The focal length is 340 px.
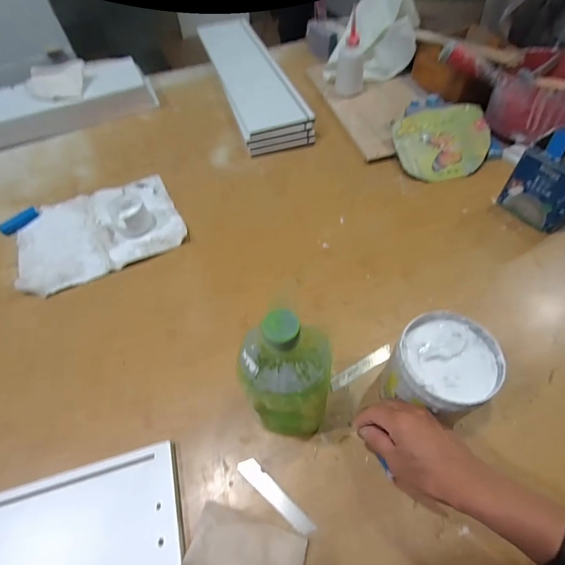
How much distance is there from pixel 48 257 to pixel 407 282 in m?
0.594

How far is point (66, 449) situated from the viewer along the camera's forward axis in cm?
41.9

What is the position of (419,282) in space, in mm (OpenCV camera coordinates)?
(210, 0, 526)

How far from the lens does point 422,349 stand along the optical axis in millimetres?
356

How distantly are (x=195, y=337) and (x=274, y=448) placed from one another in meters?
0.184

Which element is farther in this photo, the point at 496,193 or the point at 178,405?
the point at 496,193

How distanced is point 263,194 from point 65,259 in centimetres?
36.3

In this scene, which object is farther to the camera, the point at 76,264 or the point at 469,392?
the point at 76,264

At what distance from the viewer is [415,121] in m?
0.692

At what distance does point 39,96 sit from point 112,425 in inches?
30.06

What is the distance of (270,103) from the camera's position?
2.418 feet

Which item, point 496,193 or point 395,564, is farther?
point 496,193

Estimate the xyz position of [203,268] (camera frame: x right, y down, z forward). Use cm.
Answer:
(-12.8, -2.3, 55.6)

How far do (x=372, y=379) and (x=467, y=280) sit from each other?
0.718 ft

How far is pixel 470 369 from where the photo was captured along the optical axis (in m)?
0.342

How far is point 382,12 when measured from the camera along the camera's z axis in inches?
32.18

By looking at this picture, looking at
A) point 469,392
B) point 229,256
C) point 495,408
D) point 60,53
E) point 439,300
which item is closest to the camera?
point 469,392

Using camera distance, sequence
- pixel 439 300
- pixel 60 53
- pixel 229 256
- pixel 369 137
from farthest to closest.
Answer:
pixel 60 53 → pixel 369 137 → pixel 229 256 → pixel 439 300

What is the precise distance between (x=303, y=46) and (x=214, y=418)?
1.016 metres

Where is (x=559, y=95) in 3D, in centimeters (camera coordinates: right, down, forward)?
(47.2, -31.8, 58.4)

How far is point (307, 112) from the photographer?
28.35 inches

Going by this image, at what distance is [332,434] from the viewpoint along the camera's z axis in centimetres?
41.3

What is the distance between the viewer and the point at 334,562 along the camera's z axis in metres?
0.348
